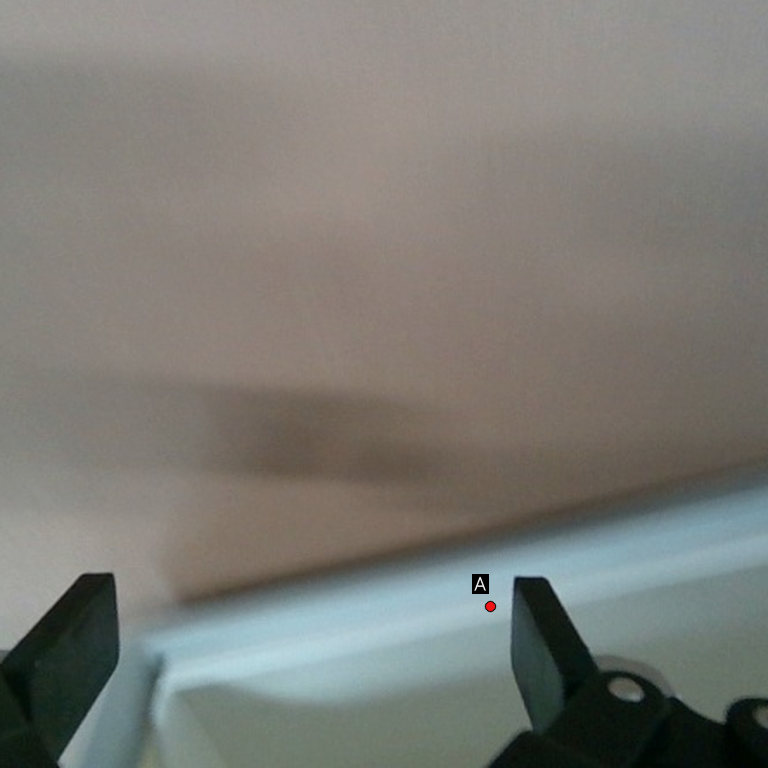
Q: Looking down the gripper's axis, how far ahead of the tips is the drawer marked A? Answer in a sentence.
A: For the fingertips to be even with the drawer marked A, the arm must advance 6.3cm.
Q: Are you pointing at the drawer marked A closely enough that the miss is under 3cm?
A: No.
